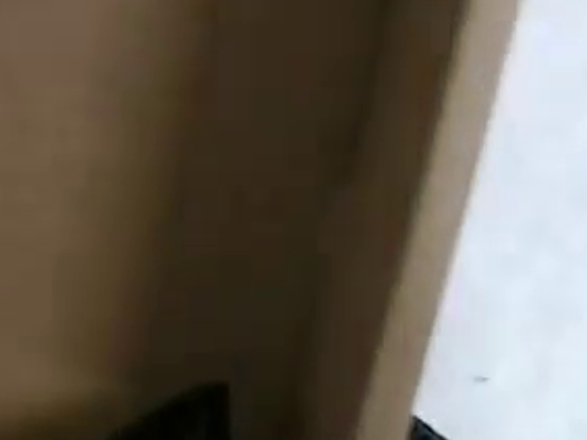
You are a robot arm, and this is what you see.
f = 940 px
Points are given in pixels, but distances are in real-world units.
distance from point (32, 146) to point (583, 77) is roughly 0.083 metres
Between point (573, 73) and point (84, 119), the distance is 0.074 metres.
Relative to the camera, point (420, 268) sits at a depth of 0.092 metres.
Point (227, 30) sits 0.137 metres from the camera.
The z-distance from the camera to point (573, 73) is 0.146 metres.
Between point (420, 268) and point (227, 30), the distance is 0.059 metres.
